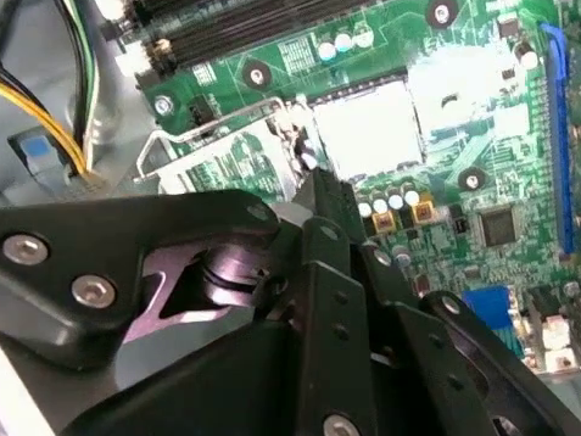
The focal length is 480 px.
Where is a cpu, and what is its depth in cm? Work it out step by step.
Position in the image: (363, 126)
Opposite edges: (324, 145), (415, 119)
Span in pixels = sqrt((415 - 324)**2 + (145 - 119)**2) = 95 px
True span ~ 3.9 cm
Depth = focal length * true span / span in pixels = 480 * 3.9 / 95 = 19.7 cm
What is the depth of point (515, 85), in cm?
19.2
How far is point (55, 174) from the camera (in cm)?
23.7
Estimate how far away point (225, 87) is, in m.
0.203
